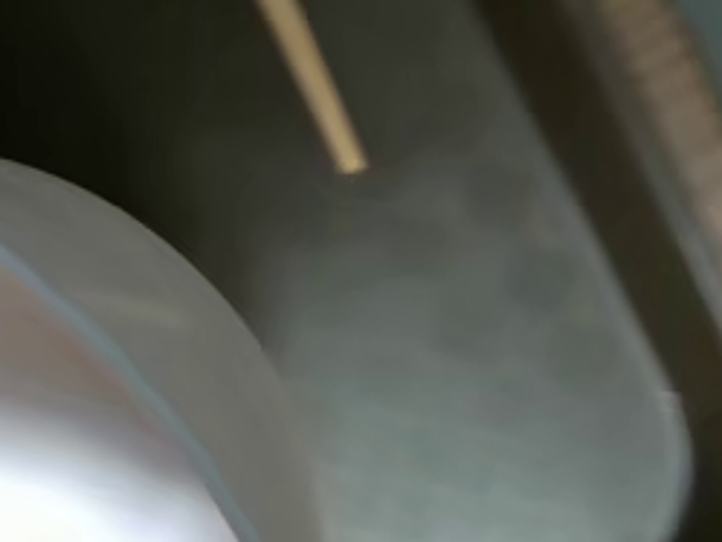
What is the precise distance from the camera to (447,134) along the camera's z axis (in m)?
0.17

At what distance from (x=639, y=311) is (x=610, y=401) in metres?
0.02

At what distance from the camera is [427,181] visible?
17.1 cm

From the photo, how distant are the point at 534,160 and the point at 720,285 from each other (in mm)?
39

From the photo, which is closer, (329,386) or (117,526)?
(117,526)

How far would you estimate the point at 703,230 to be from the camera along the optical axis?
0.18 m

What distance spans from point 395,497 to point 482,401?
0.99 inches

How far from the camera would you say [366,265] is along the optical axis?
172mm

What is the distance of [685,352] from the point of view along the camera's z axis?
0.592ft

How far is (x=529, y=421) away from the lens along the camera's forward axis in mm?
181

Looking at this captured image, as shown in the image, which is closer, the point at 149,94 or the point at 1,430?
the point at 1,430

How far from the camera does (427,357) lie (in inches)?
6.95

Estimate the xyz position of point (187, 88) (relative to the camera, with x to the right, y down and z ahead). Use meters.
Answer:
(-0.030, -0.031, 0.164)

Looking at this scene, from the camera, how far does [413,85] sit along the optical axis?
0.17m

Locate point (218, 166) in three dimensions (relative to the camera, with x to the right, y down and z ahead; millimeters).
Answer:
(-25, -18, 167)

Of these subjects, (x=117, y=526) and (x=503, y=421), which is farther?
(x=503, y=421)

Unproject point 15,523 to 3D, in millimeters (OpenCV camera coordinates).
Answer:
(-51, 37, 135)

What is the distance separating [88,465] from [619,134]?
104mm

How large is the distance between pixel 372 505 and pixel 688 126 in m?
0.09

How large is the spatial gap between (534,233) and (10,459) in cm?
9.9

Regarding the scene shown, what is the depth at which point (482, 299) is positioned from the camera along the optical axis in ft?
0.58
